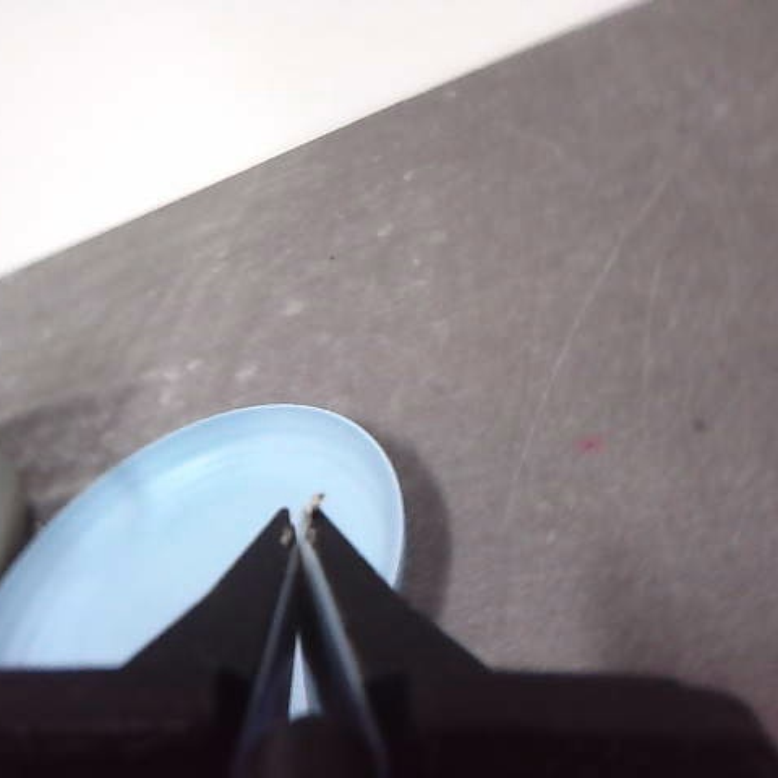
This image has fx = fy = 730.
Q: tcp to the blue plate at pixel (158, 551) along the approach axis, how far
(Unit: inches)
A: 7.0 in more.
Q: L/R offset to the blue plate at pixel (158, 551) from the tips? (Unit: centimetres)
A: My estimate is 6.6 cm left.
